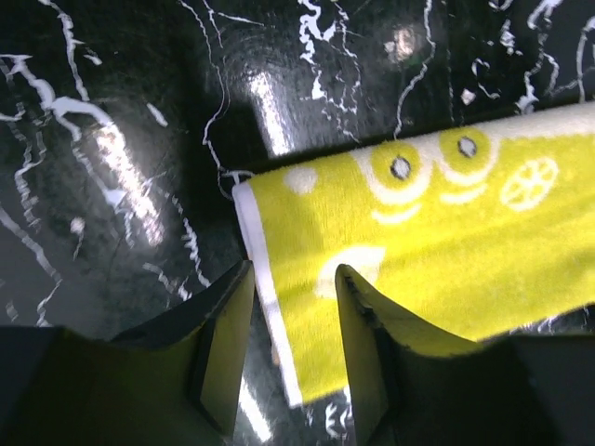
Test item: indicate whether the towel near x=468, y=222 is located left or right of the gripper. Right, as far as I can tell.
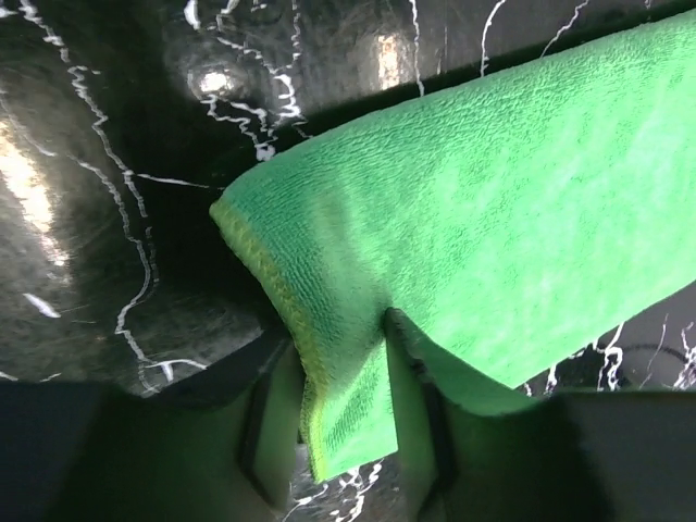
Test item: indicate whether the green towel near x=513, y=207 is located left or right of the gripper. Right, as far as I can tell.
